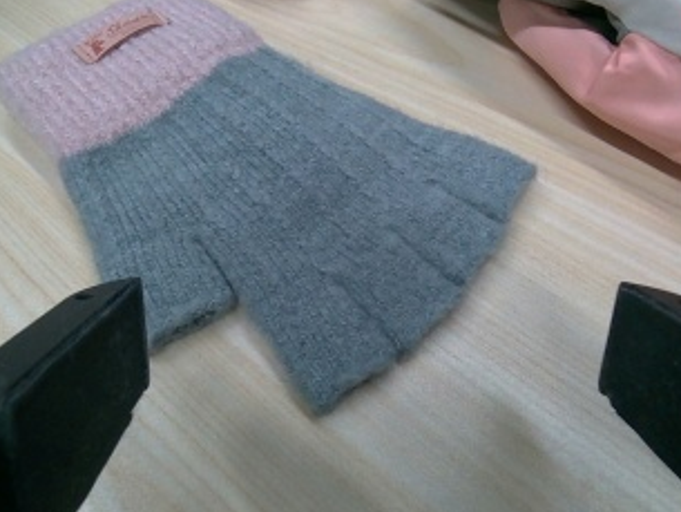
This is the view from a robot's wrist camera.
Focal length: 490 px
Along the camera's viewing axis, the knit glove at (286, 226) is 14.4 centimetres out.
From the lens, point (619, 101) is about 14.5 centimetres away.
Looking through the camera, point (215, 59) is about 17.7 centimetres away.
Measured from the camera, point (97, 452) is 6.8 centimetres away.
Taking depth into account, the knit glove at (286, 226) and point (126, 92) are 8.0 centimetres apart.
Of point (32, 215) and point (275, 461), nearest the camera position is point (275, 461).
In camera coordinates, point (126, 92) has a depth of 16.7 centimetres.
